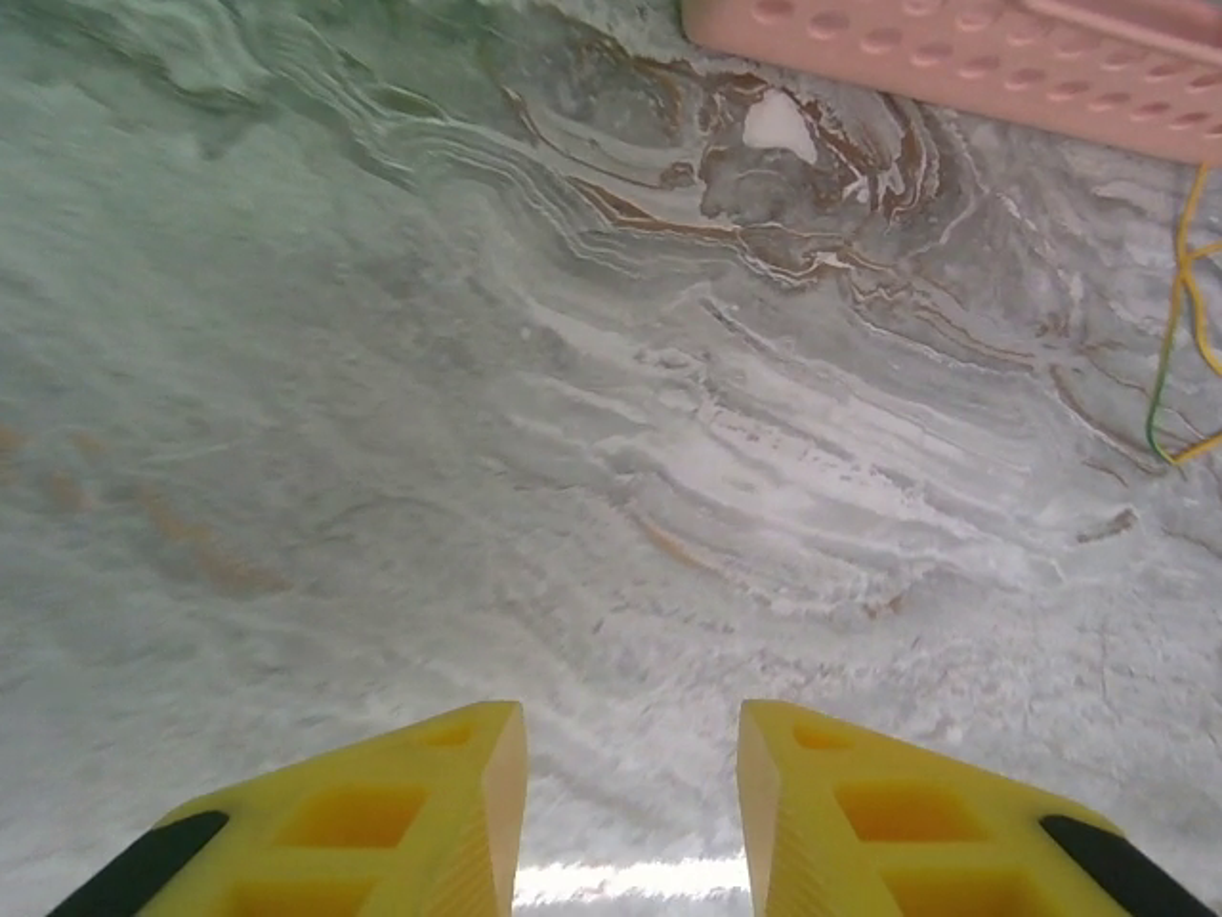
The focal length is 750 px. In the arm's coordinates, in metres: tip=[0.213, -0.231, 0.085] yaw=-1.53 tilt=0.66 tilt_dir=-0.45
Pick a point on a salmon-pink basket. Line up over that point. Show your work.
Salmon-pink basket: at (1104, 71)
Where the gripper would land: (514, 662)
Error right in the image ≈ 0.137 m
Error up in the image ≈ 0.142 m
Image right, in the arm's axes = (cos(yaw), sin(yaw)) = (cos(-1.53), sin(-1.53)) = (0.041, -0.999)
Image up, in the arm's axes = (-sin(yaw), cos(yaw)) = (0.999, 0.041)
Move = error right · image right + error up · image up = 0.137 · (0.041, -0.999) + 0.142 · (0.999, 0.041) = (0.147, -0.131) m
New position = tip + move = (0.213, -0.231) + (0.147, -0.131) = (0.360, -0.362) m
Length of the move = √(0.147² + (-0.131)²) = 0.197 m
Lined up to begin with (within 0.02 m)? 0.197 ≥ 0.02, so no
